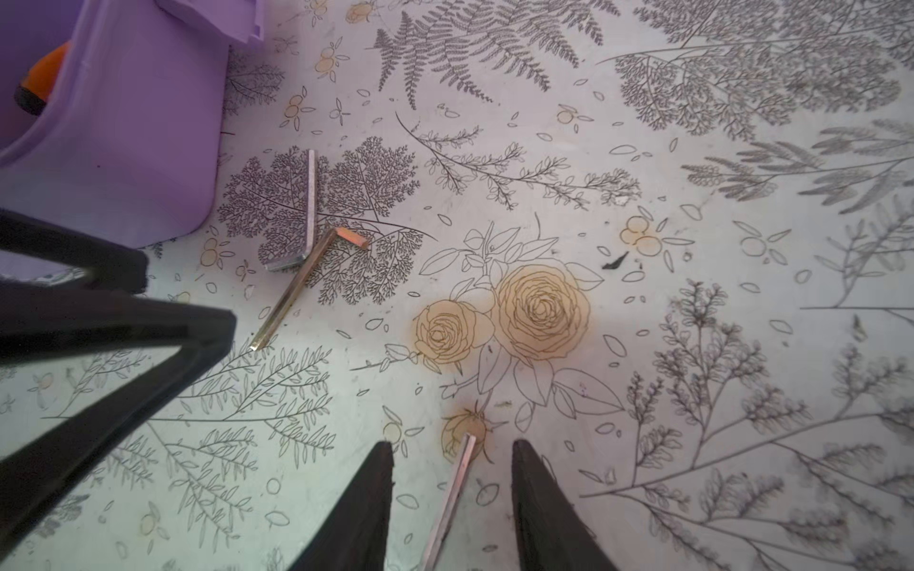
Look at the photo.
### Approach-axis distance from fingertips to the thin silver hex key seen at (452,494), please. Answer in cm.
1.2 cm

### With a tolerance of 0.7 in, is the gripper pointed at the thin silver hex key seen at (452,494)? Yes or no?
No

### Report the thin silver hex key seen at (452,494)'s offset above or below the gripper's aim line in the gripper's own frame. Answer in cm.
3.5 cm down

